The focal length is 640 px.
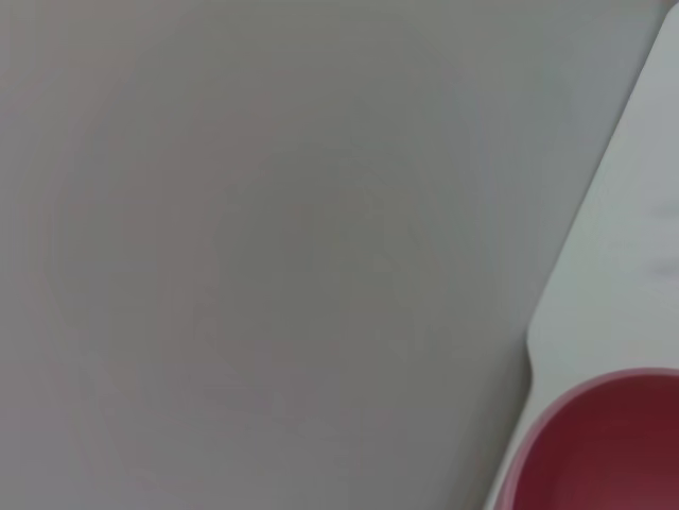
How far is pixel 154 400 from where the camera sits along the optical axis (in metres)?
0.30

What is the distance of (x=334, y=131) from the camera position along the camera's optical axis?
0.38 m

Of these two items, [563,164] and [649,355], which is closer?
[649,355]

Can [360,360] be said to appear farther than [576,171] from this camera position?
No

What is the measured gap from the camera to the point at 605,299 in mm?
464

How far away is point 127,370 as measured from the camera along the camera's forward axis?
0.29 metres

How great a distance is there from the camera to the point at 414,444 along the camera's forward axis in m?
0.42

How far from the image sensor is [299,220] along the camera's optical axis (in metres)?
0.36

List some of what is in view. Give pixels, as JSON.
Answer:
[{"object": "pink bowl", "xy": [610, 447]}]

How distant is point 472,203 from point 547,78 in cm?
13.8

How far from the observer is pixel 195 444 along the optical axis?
32.1 cm

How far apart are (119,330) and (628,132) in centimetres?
46.9

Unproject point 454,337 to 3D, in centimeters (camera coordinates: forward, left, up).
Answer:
(44.7, -8.4, -5.5)

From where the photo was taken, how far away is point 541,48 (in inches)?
20.15

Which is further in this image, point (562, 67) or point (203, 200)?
point (562, 67)

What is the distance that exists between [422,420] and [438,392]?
2.2 centimetres

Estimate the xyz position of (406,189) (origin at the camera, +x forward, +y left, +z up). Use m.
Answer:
(0.419, -0.048, 0.044)

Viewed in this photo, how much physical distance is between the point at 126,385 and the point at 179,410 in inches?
1.22
